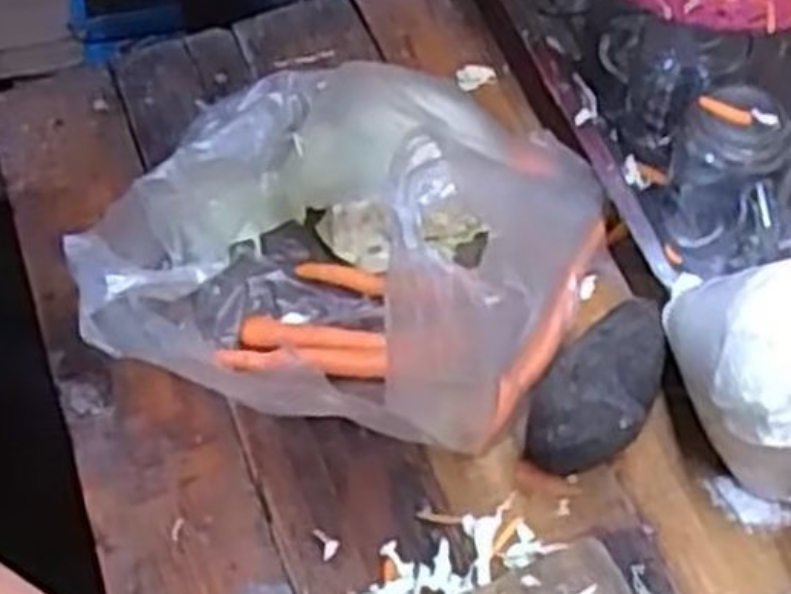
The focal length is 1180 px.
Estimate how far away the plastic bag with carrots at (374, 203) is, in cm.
63.2
